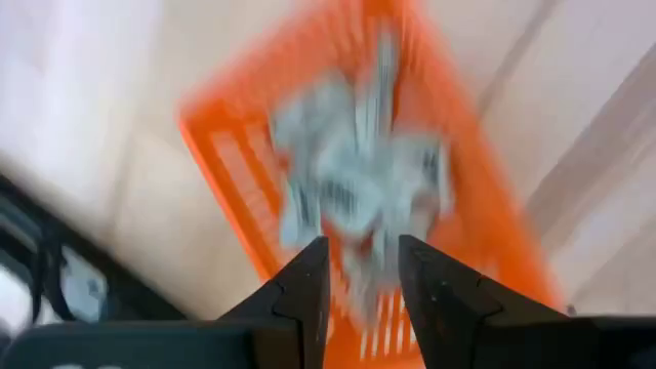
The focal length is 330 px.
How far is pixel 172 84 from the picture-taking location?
0.719 feet

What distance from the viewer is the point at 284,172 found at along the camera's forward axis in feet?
0.622

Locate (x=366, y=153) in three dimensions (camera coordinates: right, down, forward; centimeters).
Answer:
(1.9, -1.8, 17.4)

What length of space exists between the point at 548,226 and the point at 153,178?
0.256m

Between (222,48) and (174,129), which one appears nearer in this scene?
(222,48)

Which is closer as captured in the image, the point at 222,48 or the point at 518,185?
the point at 518,185

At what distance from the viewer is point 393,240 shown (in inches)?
7.11

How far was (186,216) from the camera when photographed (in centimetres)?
24.4

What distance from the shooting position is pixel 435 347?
0.079m

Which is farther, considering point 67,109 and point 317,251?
point 67,109

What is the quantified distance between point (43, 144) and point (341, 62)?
10.54 inches

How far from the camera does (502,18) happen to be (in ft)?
0.495

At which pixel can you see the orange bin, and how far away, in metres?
(226, 164), 0.165 metres

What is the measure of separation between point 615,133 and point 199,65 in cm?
22.6

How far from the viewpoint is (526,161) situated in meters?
0.162

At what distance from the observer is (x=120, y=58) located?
0.228m

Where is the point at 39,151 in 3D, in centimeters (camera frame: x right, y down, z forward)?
(-24.8, -3.1, 27.9)
